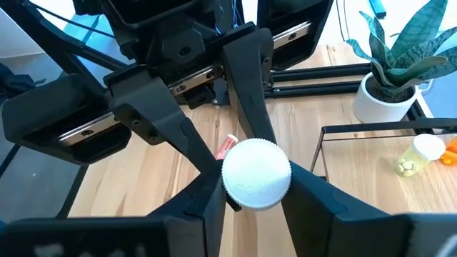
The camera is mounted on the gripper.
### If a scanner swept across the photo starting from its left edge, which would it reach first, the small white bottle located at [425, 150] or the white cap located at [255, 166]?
The white cap

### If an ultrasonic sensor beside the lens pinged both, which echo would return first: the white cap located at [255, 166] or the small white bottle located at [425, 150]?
The white cap

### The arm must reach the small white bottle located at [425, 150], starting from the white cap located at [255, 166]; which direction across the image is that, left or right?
Right

